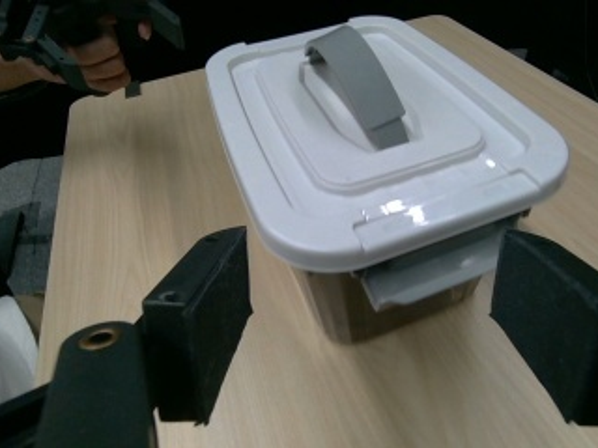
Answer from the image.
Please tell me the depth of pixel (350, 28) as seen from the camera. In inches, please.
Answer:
9.1 in.
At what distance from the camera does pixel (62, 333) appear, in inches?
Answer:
12.8 in.
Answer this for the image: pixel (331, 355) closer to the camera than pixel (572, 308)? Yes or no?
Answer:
No.
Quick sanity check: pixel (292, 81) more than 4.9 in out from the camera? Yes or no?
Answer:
Yes.
